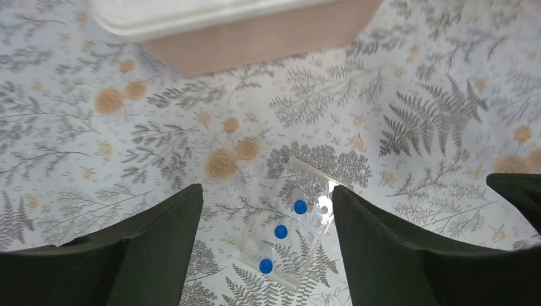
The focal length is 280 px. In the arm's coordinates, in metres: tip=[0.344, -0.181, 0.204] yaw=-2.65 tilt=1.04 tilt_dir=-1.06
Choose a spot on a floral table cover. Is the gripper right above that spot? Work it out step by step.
Floral table cover: pixel (404, 111)
Where the gripper would land: (274, 197)
Gap right in the image ≈ 0.170 m
Gap up in the image ≈ 0.112 m
Image right, in the arm's axes = (cos(yaw), sin(yaw)) = (cos(-2.65), sin(-2.65)) = (-0.882, -0.472)
Image up, in the arm's axes = (-sin(yaw), cos(yaw)) = (0.472, -0.882)
Move = gap right · image right + gap up · image up = 0.170 · (-0.882, -0.472) + 0.112 · (0.472, -0.882) = (-0.097, -0.179) m
Goal = tip + move = (0.344, -0.181) + (-0.097, -0.179) = (0.247, -0.360) m
Distance to move = √((-0.097)² + (-0.179)²) = 0.204 m
Lined up (within 0.02 m)? 0.204 ≥ 0.02, so no
